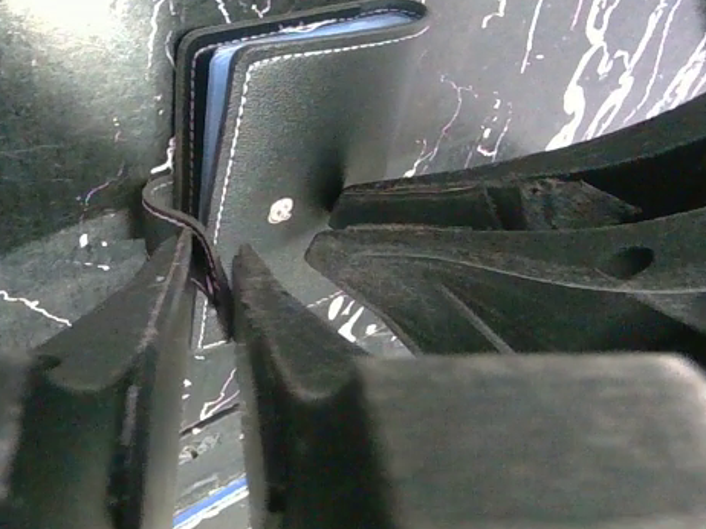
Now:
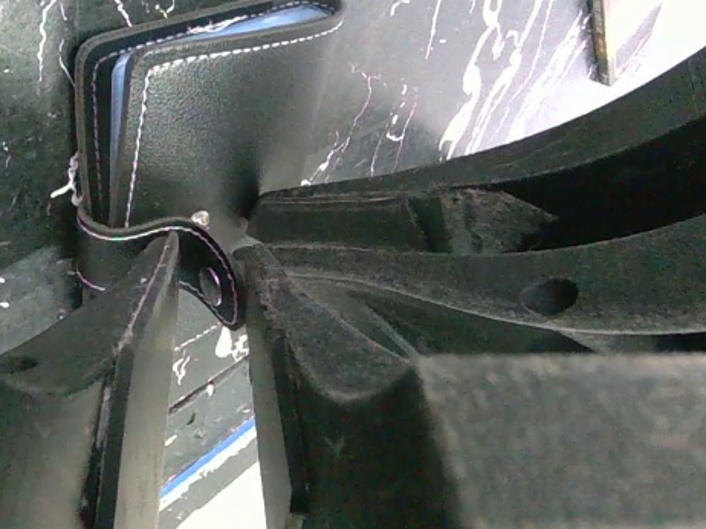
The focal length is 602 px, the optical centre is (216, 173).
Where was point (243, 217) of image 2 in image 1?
[325, 208]
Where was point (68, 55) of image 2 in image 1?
[173, 46]
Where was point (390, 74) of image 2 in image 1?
[482, 86]
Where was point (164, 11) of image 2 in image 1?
[259, 11]
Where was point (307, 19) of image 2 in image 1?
[394, 24]
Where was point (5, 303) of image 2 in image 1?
[105, 266]
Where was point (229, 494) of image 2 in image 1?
hidden
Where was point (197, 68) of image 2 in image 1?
[292, 65]
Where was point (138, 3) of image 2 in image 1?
[237, 3]
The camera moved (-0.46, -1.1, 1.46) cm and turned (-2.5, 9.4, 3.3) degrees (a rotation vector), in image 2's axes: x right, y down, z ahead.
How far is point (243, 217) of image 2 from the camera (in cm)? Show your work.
In image 1: (325, 208)
Lens distortion: small
Without the rotation = (325, 208) rotated by (2.5, -9.4, -3.3) degrees = (226, 178)
Parallax in y = 178 - 217 = -39 px
Pixels from centre = 178 - 173 = 5 px
Depth = (focal length × move down - pixels from centre × move ahead) / parallax = (602 × (-1.1) - 5 × 1.46) / (-39) = (-662.2 - 7.3) / (-39) = -669.5 / (-39) = 17.2 cm
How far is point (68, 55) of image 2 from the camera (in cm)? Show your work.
In image 1: (173, 46)
Lens distortion: small
Without the rotation = (173, 46) rotated by (2.5, -9.4, -3.3) degrees = (62, 20)
Parallax in y = 20 - 55 = -35 px
Pixels from centre = 20 - 173 = -153 px
Depth = (focal length × move down - pixels from centre × move ahead) / parallax = (602 × (-1.1) - (-153) × 1.46) / (-35) = (-662.2 - (-223.38)) / (-35) = -438.82 / (-35) = 12.5 cm
